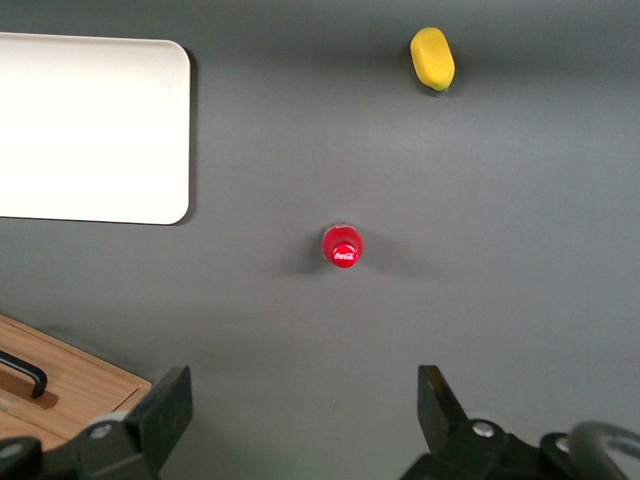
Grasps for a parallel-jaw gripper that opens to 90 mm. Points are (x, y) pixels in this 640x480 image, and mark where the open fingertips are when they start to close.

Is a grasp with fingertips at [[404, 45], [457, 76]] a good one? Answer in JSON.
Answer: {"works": true}

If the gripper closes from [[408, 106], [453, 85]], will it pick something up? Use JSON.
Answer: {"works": false, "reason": "slips"}

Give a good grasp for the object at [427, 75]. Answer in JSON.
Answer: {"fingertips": [[401, 51], [460, 71]]}

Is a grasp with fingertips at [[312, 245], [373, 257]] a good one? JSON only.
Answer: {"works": true}

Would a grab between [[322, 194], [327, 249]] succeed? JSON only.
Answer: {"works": false, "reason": "finger_hits_object"}

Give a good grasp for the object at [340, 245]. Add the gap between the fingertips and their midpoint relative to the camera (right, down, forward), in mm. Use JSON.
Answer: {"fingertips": [[333, 273], [351, 223]], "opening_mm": 73, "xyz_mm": [24, 11, 525]}

